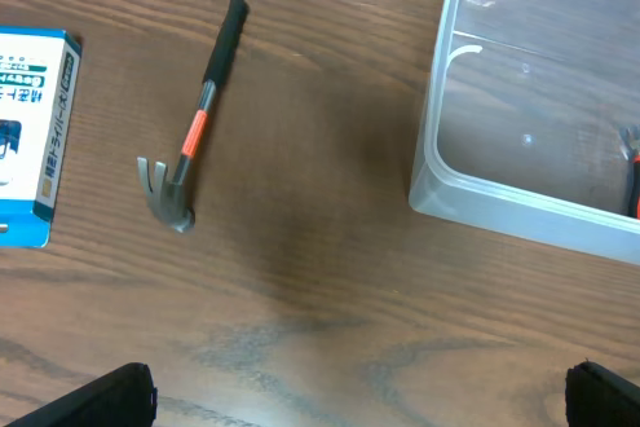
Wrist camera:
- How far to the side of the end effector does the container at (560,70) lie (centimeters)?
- The side offset from the fingertips to the container at (560,70) works out to 16.7 cm to the right.
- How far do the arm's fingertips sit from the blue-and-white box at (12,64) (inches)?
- The distance from the fingertips to the blue-and-white box at (12,64) is 13.0 in.
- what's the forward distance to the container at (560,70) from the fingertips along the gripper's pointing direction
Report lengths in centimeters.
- Counting only the direction the gripper points, the container at (560,70) is ahead of the jaw tips by 30.7 cm.
